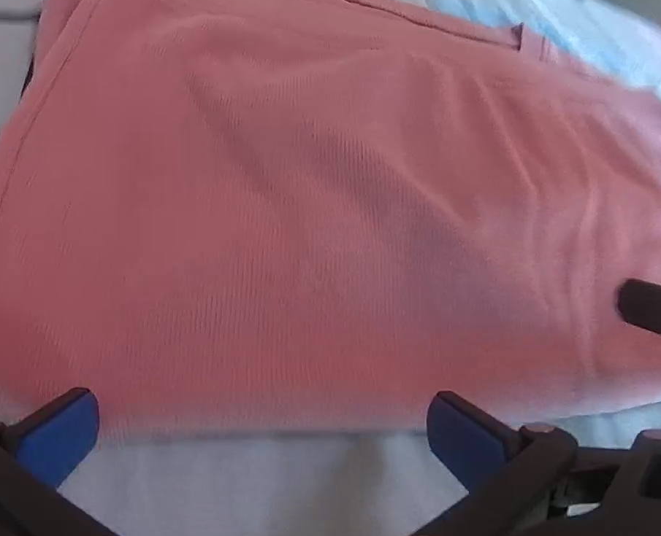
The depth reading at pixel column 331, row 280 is 182 millimetres.
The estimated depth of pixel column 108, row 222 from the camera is 165 millimetres.
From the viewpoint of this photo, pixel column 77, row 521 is 62 millimetres away.
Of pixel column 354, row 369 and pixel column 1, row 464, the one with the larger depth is pixel column 354, row 369.
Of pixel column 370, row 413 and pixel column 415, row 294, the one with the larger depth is pixel column 415, row 294.
